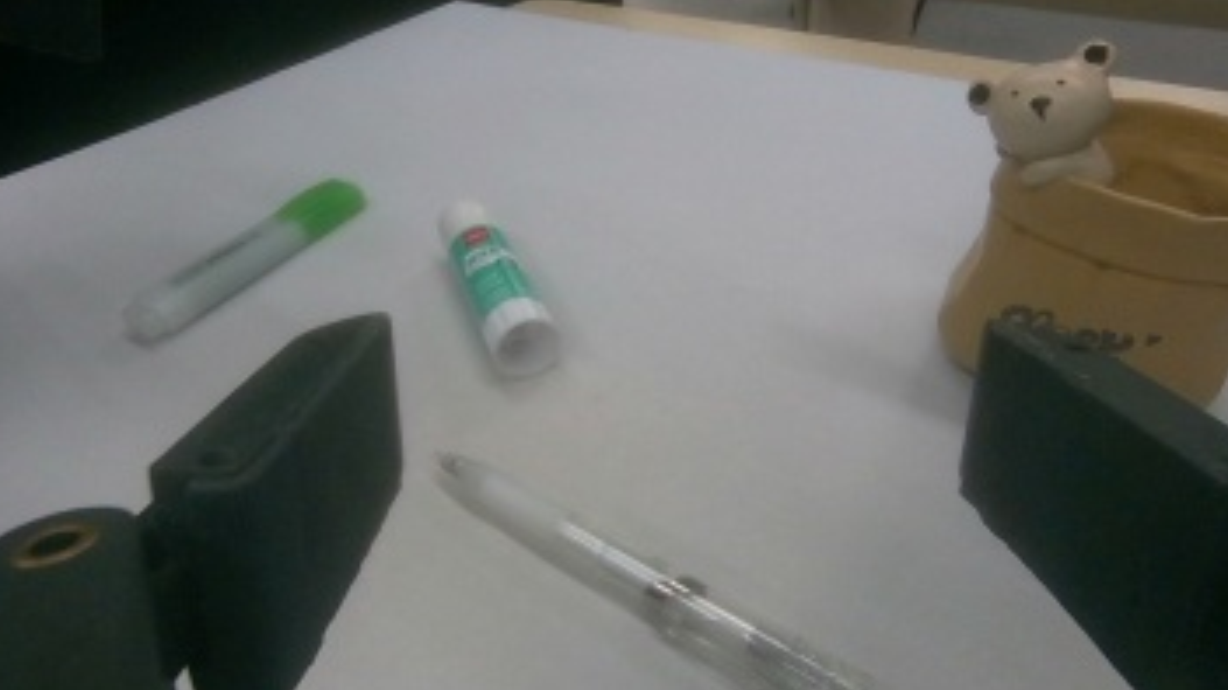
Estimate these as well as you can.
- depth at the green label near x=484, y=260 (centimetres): 29.3
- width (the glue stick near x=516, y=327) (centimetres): 2.2
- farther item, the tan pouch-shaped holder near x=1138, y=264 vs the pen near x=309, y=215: pen
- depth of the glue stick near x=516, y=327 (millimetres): 263
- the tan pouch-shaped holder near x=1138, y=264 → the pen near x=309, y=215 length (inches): 13.0
